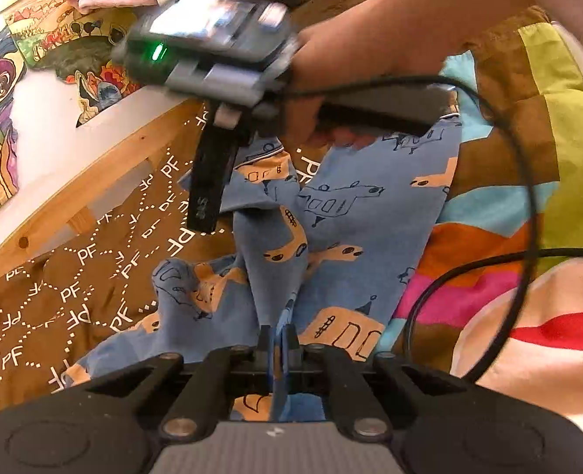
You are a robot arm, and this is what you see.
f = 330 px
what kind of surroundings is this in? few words Colorful patterned fabrics, wooden beam behind
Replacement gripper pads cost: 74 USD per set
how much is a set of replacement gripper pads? A set of replacement gripper pads costs 74 USD.
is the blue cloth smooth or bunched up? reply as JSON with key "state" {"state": "bunched up"}
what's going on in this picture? A dark gripper is at a bunched blue cloth with orange patches, while a person's hand holds a black device with a cable above it, with colorful patterned fabrics around.
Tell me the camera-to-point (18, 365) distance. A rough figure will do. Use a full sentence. Point (18, 365) is at a depth of 23 centimetres.
